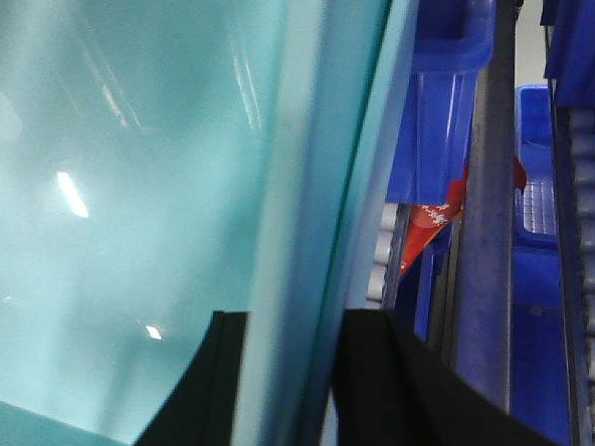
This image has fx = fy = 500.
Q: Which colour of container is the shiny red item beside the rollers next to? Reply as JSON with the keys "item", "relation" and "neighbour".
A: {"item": "shiny red item", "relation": "next to", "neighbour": "dark blue container"}
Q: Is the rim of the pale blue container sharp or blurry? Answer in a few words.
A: Blurry, out of focus
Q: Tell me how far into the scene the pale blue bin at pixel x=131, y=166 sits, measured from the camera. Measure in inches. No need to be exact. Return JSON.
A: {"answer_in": 7}
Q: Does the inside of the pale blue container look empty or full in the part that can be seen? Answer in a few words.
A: It looks empty
